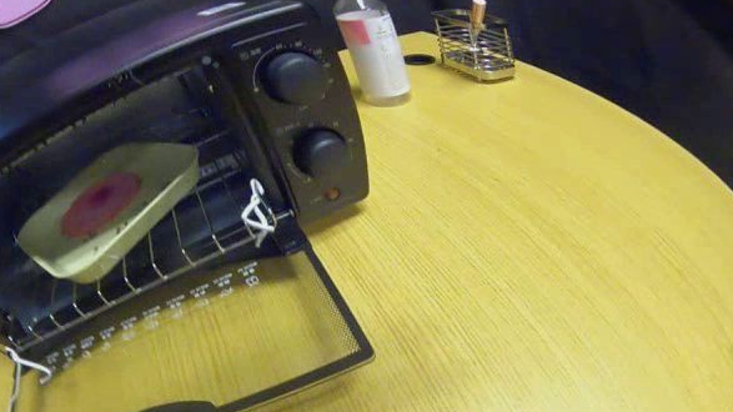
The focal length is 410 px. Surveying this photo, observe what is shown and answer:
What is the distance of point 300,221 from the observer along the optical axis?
286 millimetres

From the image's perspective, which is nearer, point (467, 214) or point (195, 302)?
point (195, 302)

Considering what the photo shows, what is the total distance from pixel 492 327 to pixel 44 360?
0.356 meters

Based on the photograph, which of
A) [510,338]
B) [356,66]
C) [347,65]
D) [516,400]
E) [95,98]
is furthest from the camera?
[347,65]

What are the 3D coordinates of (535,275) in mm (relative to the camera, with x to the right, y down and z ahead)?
(120, 44, 266)

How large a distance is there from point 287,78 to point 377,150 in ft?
0.680

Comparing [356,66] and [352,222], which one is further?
[356,66]

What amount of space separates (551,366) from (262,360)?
0.184 metres

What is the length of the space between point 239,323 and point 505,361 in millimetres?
180

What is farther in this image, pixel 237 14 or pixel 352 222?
pixel 352 222

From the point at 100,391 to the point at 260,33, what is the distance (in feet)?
0.975

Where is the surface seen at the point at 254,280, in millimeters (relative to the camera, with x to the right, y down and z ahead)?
(-83, 63, 291)

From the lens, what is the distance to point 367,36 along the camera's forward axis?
420 mm

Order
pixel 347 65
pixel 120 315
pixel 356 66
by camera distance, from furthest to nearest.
pixel 347 65
pixel 356 66
pixel 120 315

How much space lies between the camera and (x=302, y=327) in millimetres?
254

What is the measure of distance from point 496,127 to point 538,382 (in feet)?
0.988

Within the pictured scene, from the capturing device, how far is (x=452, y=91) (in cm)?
50.3

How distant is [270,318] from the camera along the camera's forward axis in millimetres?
262

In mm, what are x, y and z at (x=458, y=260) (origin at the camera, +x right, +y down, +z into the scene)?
(67, 40, 286)

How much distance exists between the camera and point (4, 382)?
0.226 meters

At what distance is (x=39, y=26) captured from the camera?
0.466 meters

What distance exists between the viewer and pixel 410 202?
1.124 feet

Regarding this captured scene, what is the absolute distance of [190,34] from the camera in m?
0.185
